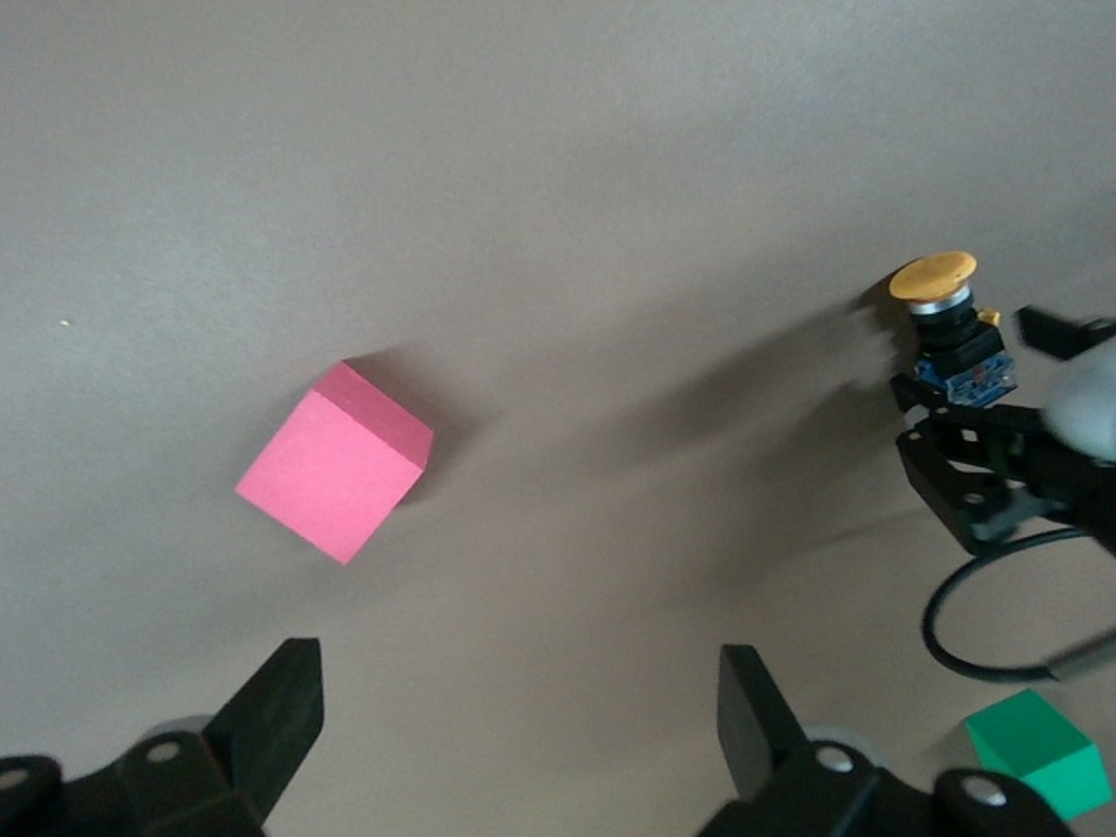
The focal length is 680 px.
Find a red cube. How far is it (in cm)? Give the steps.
Position in the image: (335, 461)
Endpoints: (290, 529), (391, 398)
Span in pixels = sqrt((391 - 290)^2 + (529 - 398)^2) = 165 px
Real span ≈ 7.5 cm
Distance = focal length * real span / span in pixels = 680 * 7.5 / 165 = 30.9 cm
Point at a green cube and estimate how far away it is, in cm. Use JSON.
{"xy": [1041, 752], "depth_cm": 40.5}
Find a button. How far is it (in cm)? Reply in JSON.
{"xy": [951, 321], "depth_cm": 32.9}
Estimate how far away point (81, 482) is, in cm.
34.5
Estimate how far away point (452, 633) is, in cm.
39.1
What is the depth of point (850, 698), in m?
0.43
